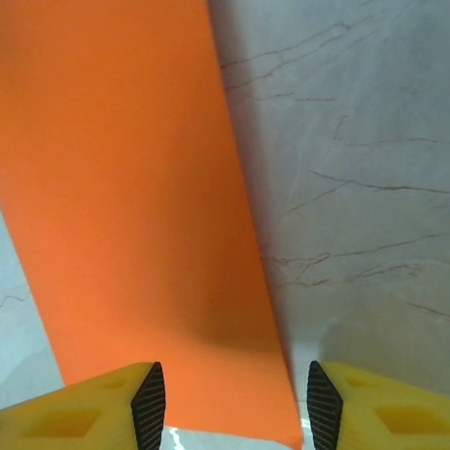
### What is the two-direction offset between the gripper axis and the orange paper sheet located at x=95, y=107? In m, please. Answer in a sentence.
The alignment correction needed for the orange paper sheet located at x=95, y=107 in the tool frame is 0.037 m to the left and 0.058 m up.

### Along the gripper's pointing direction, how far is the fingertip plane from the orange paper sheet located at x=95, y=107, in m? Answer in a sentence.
Only counting the approach direction, the orange paper sheet located at x=95, y=107 is forward of the fingertip plane by 0.037 m.

